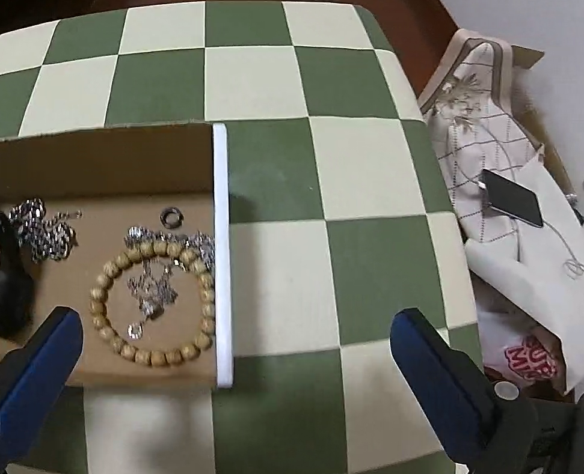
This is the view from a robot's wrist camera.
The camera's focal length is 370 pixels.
Query: How far from the camera would you say the phone near x=512, y=196 is?
A. 57.3 centimetres B. 38.8 centimetres
Result: A. 57.3 centimetres
Query: Of the two, the open cardboard box near x=82, y=163 and the green-and-cream checkered table near x=269, y=85, which one is farther back?
A. the green-and-cream checkered table B. the open cardboard box
Result: A. the green-and-cream checkered table
Query: From this vantage point, how far off is point x=362, y=414?
A. 7.4 centimetres B. 33.6 centimetres C. 20.3 centimetres D. 12.3 centimetres
Result: C. 20.3 centimetres
